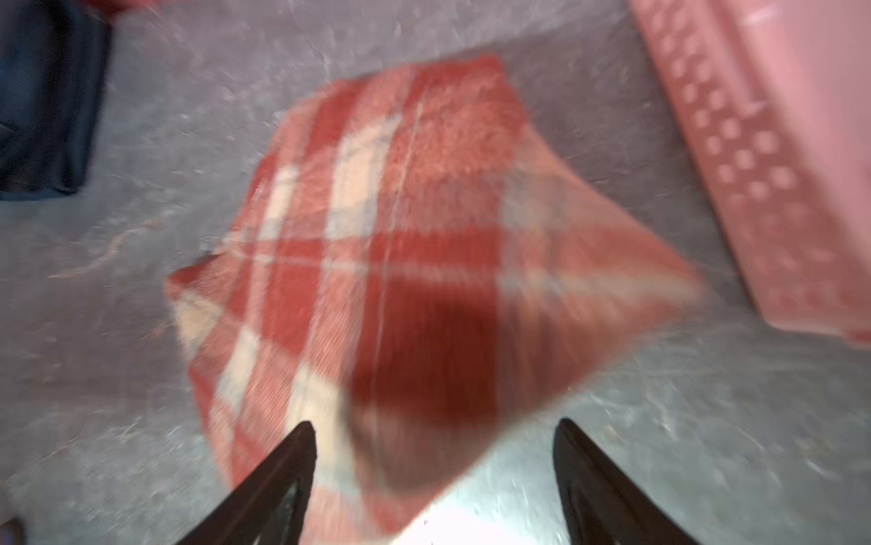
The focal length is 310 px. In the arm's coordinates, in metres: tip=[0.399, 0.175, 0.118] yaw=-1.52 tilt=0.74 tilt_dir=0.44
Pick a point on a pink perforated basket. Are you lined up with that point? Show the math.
Pink perforated basket: pixel (755, 141)
Where the gripper would land, going straight down: (481, 385)
Error right in the image ≈ 0.125 m
Error up in the image ≈ 0.102 m
Image right, in the arm's axes = (cos(yaw), sin(yaw)) = (cos(-1.52), sin(-1.52)) = (0.051, -0.999)
Image up, in the arm's axes = (-sin(yaw), cos(yaw)) = (0.999, 0.051)
Move = error right × image right + error up × image up = 0.125 × (0.051, -0.999) + 0.102 × (0.999, 0.051) = (0.108, -0.120) m
Target = tip + move = (0.399, 0.175) + (0.108, -0.120) = (0.507, 0.055) m
Distance to move = √(0.108² + (-0.120)²) = 0.161 m
Lined up (within 0.02 m)? 0.161 ≥ 0.02, so no
